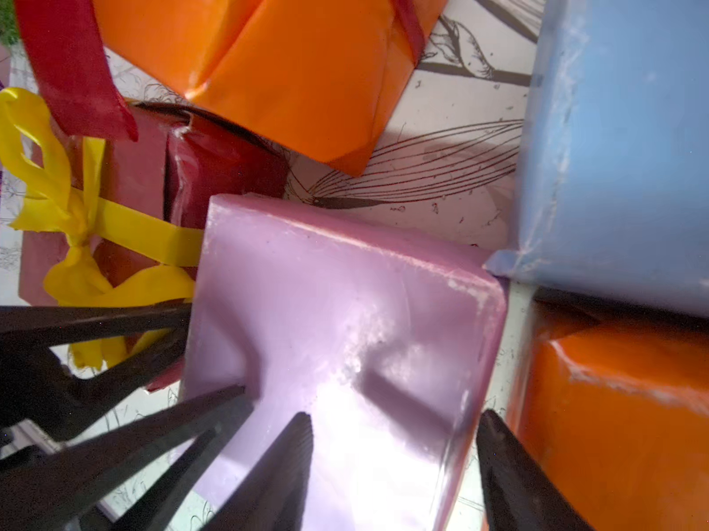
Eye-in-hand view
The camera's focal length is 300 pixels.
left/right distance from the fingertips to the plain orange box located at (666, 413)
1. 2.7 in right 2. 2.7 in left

1

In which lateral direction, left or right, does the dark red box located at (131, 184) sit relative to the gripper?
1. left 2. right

1

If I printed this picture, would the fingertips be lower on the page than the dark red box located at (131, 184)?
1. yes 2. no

1

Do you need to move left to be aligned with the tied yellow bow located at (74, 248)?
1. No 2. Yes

2

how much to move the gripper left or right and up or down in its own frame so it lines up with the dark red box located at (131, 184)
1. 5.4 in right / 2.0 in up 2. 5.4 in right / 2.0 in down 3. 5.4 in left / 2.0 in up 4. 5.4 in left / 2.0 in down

3

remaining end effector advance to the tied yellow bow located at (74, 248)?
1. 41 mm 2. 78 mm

2

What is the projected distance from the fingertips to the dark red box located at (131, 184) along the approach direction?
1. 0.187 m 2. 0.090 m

2

